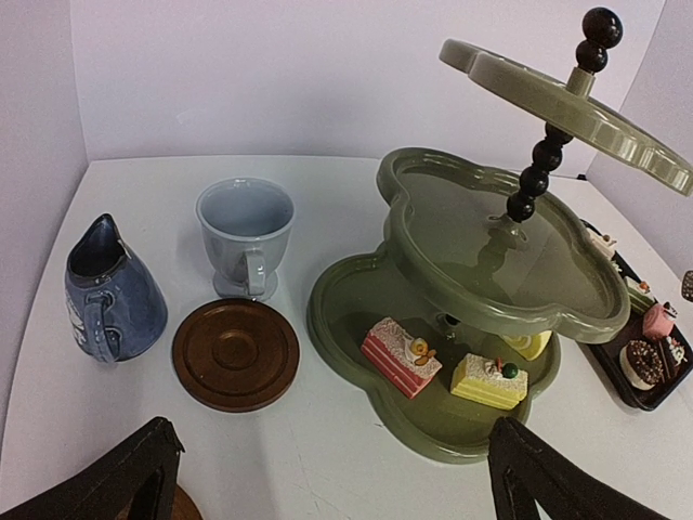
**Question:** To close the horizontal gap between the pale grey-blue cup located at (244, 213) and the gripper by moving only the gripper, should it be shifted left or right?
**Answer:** Left.

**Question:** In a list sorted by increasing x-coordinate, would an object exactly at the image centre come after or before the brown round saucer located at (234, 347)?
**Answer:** After.

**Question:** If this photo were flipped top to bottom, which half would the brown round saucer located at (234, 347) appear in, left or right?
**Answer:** Left.

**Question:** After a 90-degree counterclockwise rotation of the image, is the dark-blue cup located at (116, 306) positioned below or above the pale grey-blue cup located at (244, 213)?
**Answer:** Below.

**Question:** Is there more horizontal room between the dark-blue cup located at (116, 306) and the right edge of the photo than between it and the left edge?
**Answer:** Yes.

